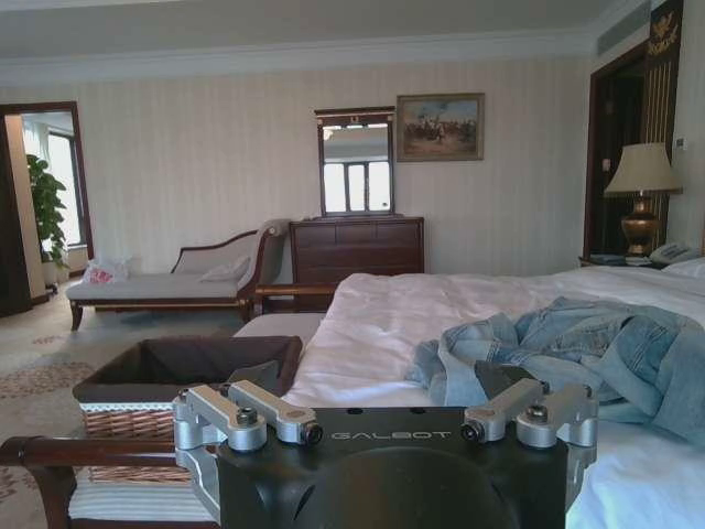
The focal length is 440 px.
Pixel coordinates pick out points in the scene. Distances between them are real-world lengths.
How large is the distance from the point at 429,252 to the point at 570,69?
84.15 inches

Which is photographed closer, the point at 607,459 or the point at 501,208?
the point at 607,459

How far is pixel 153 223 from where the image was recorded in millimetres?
4409

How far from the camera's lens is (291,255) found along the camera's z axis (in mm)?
4032

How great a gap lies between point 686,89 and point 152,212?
14.836ft

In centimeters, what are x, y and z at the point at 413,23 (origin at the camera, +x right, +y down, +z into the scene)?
(51.4, -212.8, 372.1)

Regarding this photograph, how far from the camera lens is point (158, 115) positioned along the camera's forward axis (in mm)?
4256

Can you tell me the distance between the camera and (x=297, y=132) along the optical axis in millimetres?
4209

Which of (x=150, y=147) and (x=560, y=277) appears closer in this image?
(x=560, y=277)

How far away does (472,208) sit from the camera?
4229 mm

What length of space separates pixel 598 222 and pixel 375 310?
3.383 metres

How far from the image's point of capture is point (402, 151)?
4.169 metres

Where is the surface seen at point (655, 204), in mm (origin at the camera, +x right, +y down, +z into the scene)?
(2021, -441, 2880)

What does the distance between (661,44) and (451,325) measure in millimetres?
2988

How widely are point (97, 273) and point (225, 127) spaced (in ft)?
5.936

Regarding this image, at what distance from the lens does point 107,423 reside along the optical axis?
33.93 inches

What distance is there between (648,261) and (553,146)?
1874 millimetres

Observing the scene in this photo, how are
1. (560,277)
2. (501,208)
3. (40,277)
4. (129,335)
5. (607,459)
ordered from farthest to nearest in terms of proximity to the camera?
1. (40,277)
2. (501,208)
3. (129,335)
4. (560,277)
5. (607,459)

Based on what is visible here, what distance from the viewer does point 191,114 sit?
13.897 feet

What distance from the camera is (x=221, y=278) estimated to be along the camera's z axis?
3.740m

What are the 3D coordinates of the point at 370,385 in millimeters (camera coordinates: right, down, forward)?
(34, 236, 892)

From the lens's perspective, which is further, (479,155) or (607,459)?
(479,155)

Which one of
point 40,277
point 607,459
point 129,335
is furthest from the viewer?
point 40,277
